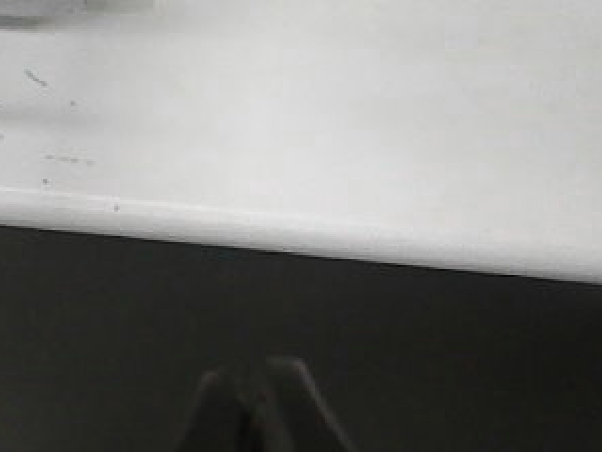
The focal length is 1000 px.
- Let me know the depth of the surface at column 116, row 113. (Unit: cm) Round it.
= 42
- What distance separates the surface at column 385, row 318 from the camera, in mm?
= 1145
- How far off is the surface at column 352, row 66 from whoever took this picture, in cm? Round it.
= 43
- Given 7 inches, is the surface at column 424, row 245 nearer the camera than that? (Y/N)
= N
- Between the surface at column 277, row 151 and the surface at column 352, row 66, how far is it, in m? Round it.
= 0.05
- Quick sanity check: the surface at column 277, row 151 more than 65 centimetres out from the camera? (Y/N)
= N
